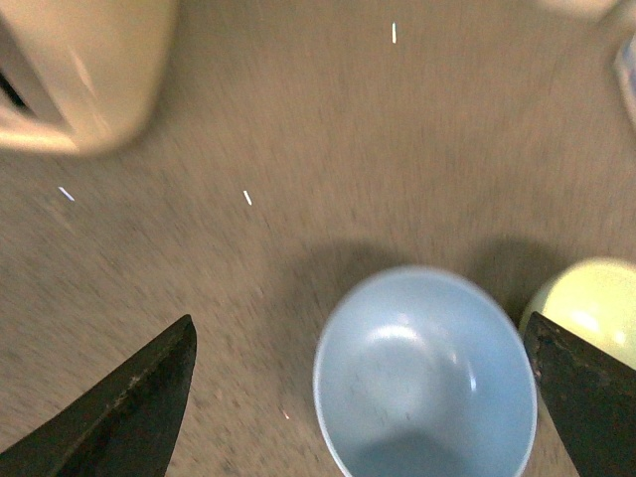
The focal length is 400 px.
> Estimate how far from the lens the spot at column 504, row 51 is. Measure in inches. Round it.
17 inches.
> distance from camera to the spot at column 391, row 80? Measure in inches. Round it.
15 inches.
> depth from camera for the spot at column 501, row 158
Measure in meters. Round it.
0.37 meters.
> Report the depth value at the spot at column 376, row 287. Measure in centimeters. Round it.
23 centimeters.
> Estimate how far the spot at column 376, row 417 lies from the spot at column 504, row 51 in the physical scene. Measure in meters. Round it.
0.40 meters.
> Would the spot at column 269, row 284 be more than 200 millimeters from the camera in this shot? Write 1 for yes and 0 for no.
1
